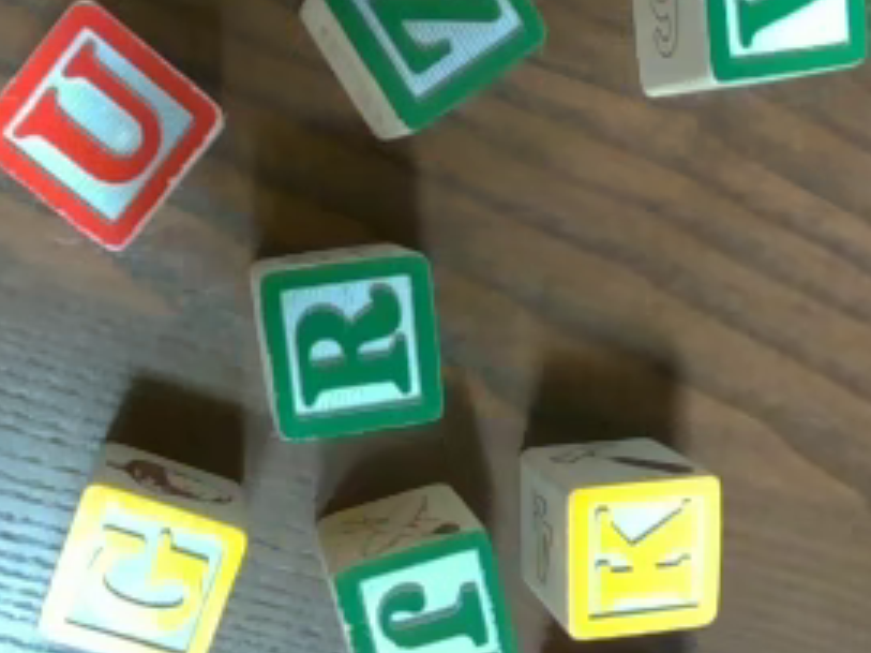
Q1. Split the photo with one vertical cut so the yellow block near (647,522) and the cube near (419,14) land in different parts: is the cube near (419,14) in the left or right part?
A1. left

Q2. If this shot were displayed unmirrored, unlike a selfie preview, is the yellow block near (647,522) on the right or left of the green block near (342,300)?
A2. right

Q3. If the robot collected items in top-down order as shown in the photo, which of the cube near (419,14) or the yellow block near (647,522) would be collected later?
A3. the yellow block

